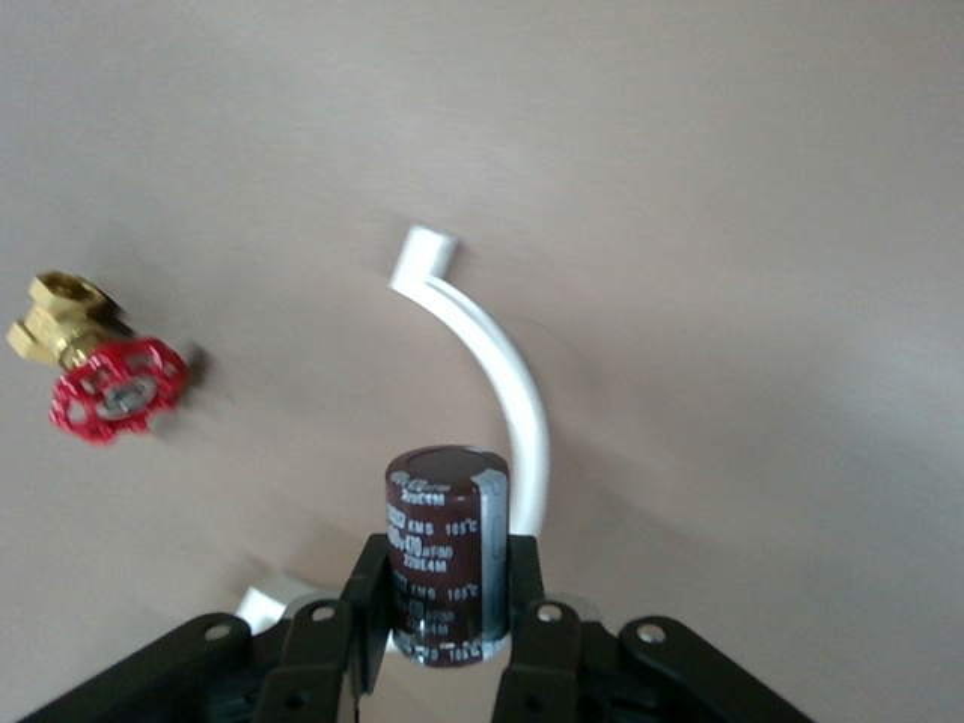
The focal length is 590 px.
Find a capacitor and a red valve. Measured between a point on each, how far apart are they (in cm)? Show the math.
Capacitor: pixel (446, 493), depth ≈ 13.0 cm
Red valve: pixel (131, 380), depth ≈ 23.0 cm
Gap across the image ≈ 13.4 cm
Depth gap = 23.0 - 13.0 = 10.0 cm
Total distance = √(gap across the image² + depth gap²) = √(13.4² + 10.0²) = 16.7 cm
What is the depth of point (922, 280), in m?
0.208
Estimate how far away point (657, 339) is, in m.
0.226
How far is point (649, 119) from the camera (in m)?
0.212
